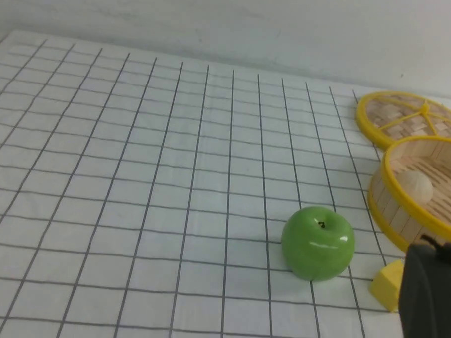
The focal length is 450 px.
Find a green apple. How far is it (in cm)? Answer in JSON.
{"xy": [318, 242], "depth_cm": 45.6}
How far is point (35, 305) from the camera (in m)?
0.414
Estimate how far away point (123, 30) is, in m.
0.824
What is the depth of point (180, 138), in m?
0.653
